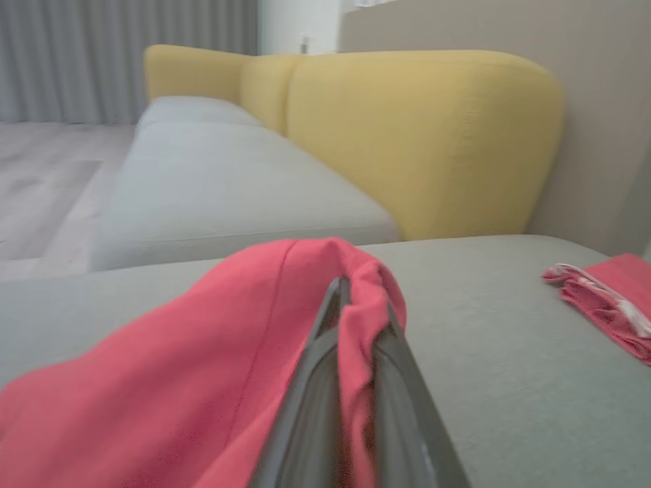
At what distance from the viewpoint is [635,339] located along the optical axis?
298mm

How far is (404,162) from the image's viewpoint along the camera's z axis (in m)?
0.741

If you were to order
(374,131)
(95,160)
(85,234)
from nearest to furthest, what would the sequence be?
(374,131) → (85,234) → (95,160)

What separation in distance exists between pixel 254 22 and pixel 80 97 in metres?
1.722

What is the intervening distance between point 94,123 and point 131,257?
3.377 metres

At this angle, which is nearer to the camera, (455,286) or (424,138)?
(455,286)

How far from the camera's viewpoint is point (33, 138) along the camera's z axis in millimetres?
2462

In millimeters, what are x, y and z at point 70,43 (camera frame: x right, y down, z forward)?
(-2112, -1666, 2875)

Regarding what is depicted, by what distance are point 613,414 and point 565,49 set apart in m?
0.773

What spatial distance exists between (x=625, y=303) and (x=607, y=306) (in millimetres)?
18

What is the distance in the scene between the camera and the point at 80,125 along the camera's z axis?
10.086 ft

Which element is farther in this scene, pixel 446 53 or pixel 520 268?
pixel 446 53

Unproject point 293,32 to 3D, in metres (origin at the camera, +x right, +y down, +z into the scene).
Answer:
(-0.220, -1.471, 2.355)

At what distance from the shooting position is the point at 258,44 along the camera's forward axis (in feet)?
10.760

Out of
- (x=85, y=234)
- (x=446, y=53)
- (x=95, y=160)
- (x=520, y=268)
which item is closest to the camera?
(x=520, y=268)

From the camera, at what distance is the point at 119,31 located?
2977 mm

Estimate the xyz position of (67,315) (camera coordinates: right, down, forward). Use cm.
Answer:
(-22.2, 6.2, 29.5)

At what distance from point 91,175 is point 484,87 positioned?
1.971 metres

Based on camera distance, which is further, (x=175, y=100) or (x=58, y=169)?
(x=175, y=100)

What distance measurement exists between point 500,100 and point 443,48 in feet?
1.858

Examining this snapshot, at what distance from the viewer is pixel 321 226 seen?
630mm

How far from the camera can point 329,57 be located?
1.207 meters

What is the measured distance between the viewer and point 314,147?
49.04 inches
